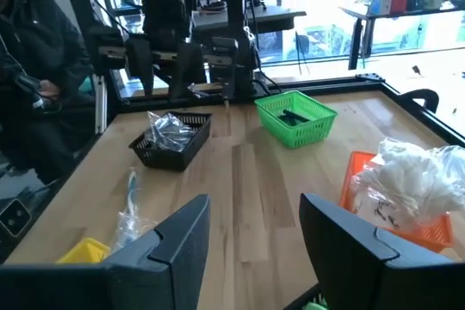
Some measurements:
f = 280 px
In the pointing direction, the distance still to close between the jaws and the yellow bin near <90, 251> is 16 centimetres.
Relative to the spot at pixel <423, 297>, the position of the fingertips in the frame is higher.
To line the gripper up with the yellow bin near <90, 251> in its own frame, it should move 17 centimetres to the left and 16 centimetres down.
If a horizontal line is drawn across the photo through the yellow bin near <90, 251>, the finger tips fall above it.
